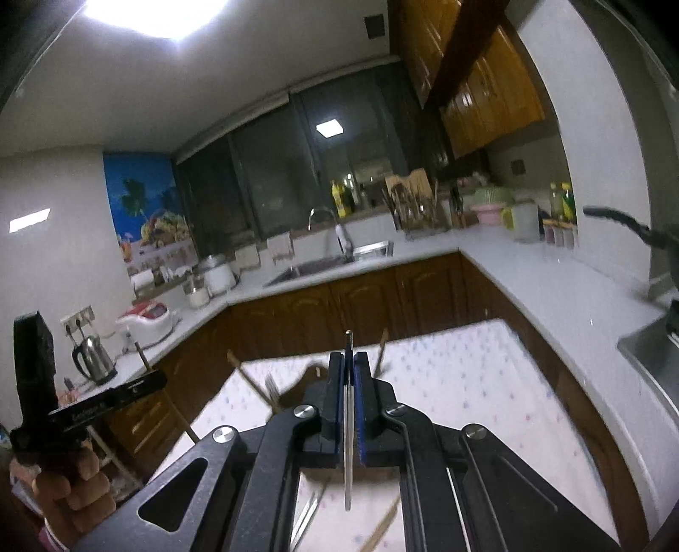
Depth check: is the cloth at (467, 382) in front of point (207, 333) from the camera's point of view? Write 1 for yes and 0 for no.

1

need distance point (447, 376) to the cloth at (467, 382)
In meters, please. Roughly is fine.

Looks like 0.05 m.

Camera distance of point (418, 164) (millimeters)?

Estimated at 1706 mm.

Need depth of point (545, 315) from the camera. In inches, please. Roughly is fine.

Roughly 17 in.

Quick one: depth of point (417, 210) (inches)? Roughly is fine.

The camera is 59 in from point (417, 210).

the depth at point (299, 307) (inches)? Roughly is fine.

Looks like 58 in.

